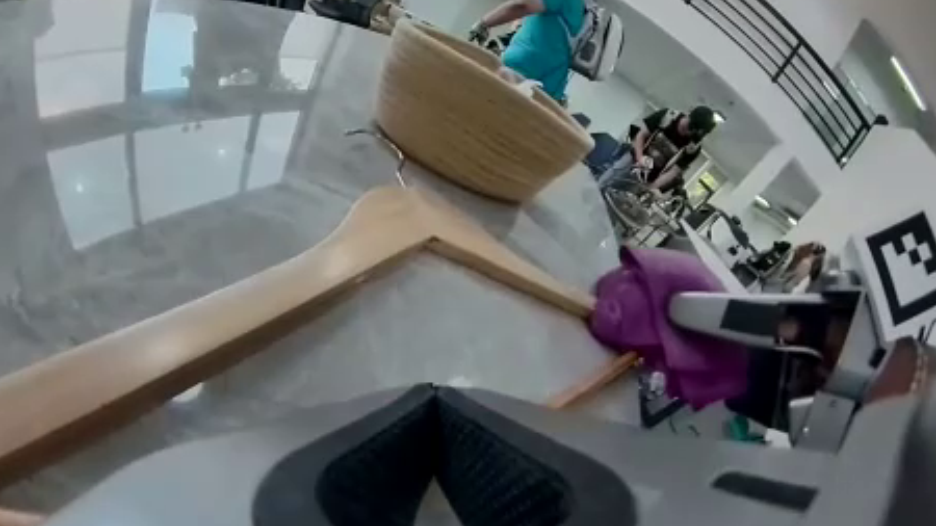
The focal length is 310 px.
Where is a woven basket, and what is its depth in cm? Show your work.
Position in the image: (473, 119)
Edge pixels: (446, 180), (501, 70)
Apparent size = sqrt((501 - 446)^2 + (180 - 70)^2) = 123 px
Actual size ≈ 9.6 cm
Distance from the camera = focal length * actual size / apparent size = 310 * 9.6 / 123 = 24.2 cm
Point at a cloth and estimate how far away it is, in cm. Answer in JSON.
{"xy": [660, 314], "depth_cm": 19.4}
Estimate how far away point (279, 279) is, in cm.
10.8
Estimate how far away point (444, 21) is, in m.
4.874
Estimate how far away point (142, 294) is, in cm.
8.5
